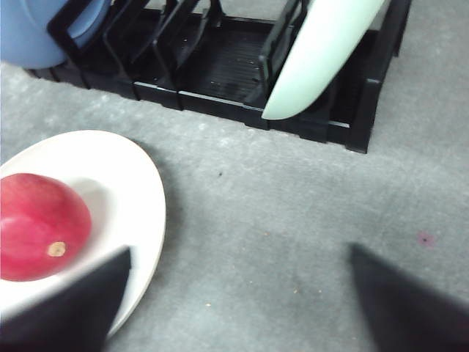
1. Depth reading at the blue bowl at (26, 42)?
30.0 cm
